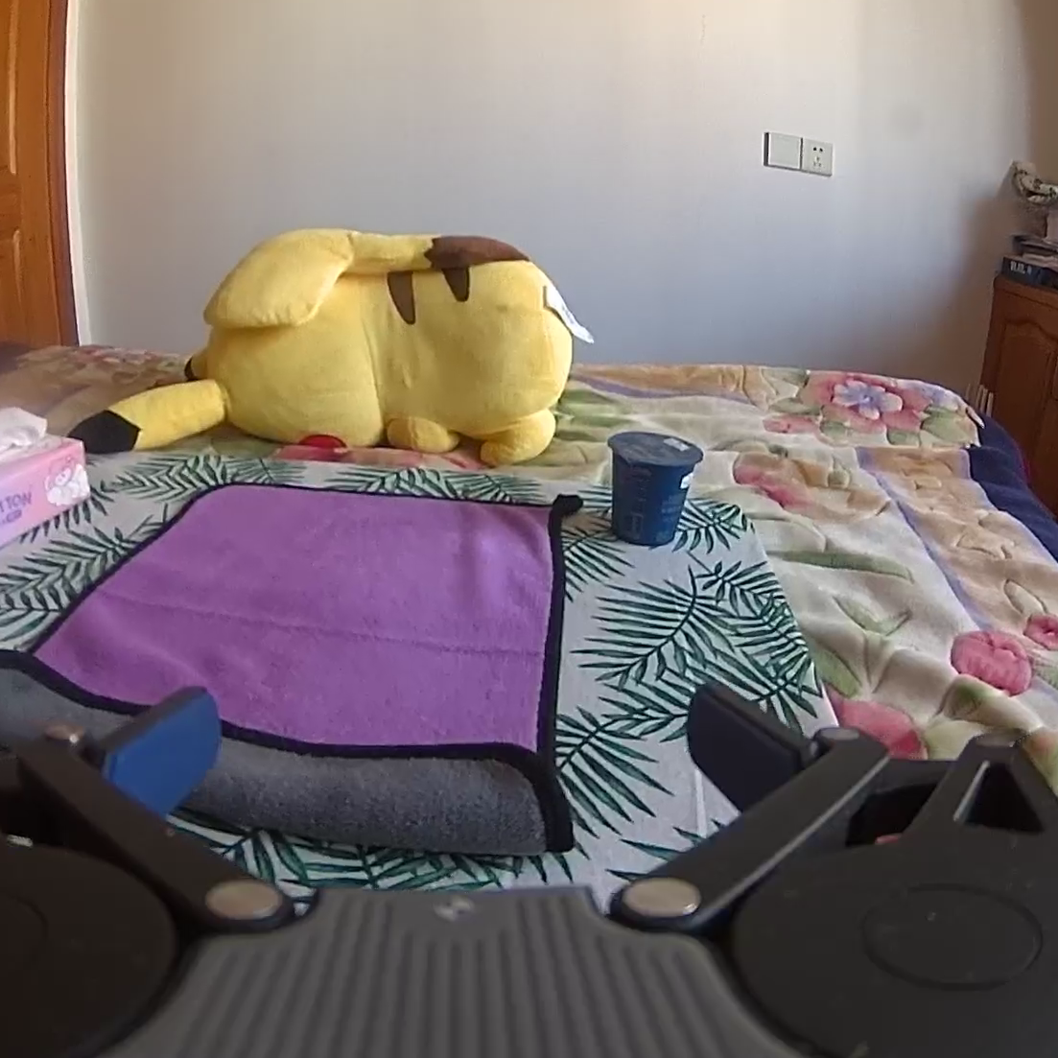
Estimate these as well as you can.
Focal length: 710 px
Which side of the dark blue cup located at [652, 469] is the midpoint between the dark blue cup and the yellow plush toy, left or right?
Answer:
left
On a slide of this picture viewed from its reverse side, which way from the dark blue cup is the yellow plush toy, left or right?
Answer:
right
